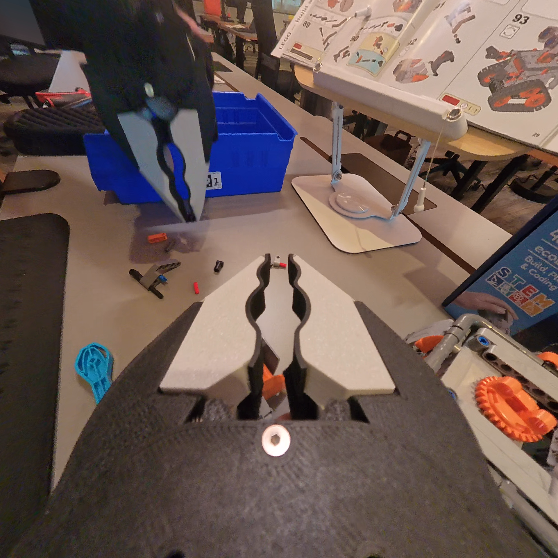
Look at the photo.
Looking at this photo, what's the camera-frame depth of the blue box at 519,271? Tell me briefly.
It's 0.217 m away.
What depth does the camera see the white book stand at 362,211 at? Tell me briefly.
Around 0.407 m.
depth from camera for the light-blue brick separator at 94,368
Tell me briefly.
Approximately 0.206 m.
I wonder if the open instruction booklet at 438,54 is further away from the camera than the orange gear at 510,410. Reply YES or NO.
YES
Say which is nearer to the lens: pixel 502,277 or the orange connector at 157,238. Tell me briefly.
The closer one is pixel 502,277.
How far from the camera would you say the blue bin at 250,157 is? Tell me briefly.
Approximately 0.366 m.
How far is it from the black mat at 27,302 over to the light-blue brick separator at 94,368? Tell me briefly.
Looks like 0.098 m.
